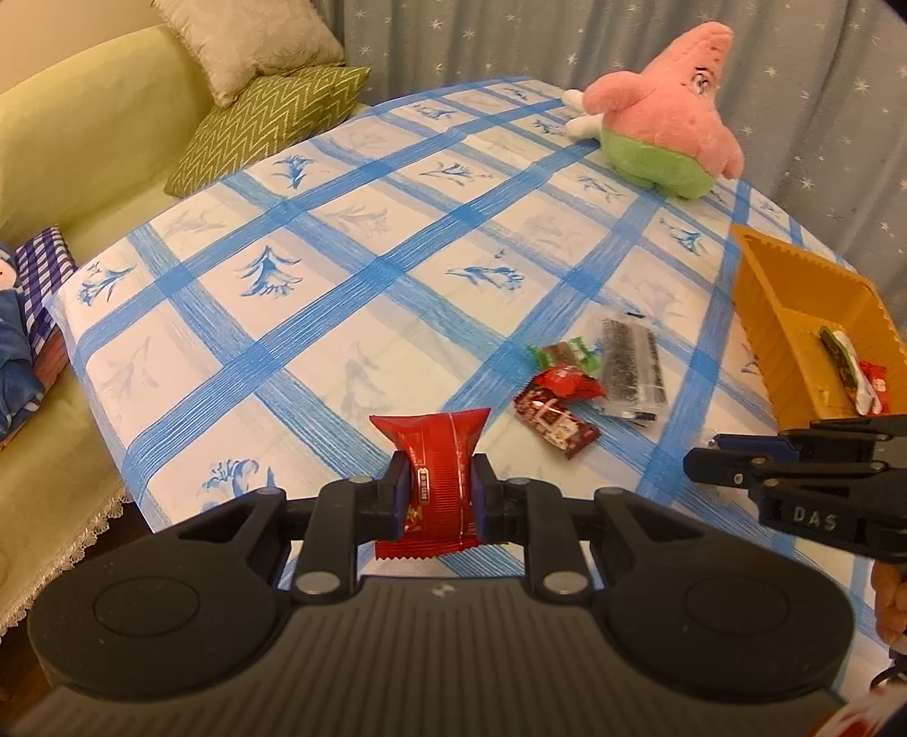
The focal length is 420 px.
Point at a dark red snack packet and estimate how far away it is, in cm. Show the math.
Location: (537, 405)
Edges: (521, 392), (586, 446)
Apparent size = sqrt((586 - 521)**2 + (446 - 392)**2) = 85 px
Actual size ~ 4.9 cm
Depth = focal length * actual size / apparent size = 420 * 4.9 / 85 = 24.2 cm
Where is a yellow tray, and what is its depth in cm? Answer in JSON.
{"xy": [788, 292], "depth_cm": 33.4}
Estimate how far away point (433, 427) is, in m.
0.158
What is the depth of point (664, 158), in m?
0.388
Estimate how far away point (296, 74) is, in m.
0.862
